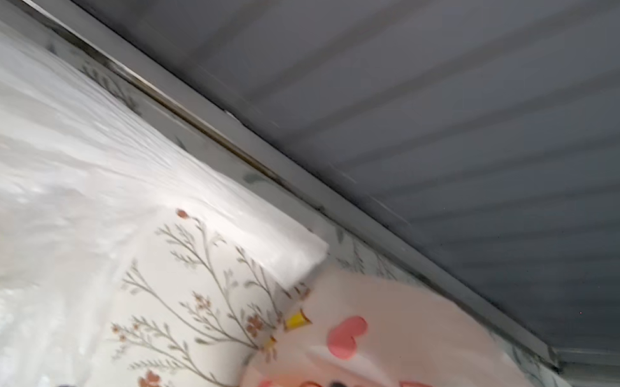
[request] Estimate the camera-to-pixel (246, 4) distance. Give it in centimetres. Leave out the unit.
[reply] 27.3
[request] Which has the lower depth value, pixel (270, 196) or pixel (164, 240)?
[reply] pixel (164, 240)
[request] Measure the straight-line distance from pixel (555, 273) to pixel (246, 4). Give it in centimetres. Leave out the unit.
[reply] 43.1
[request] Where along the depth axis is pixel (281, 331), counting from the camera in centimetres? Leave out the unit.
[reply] 30.8
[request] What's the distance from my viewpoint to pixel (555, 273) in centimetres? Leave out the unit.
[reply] 53.5
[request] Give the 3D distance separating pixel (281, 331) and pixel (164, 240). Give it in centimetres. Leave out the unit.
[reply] 10.2
